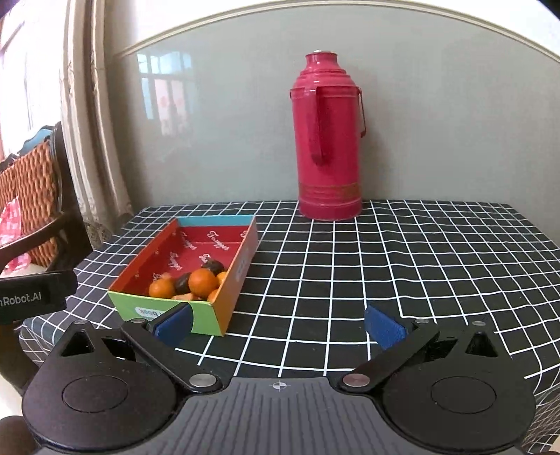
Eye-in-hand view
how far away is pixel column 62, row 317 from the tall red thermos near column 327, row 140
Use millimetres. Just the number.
581
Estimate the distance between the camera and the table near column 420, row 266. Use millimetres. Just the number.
377
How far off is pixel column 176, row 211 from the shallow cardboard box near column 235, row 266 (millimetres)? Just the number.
421
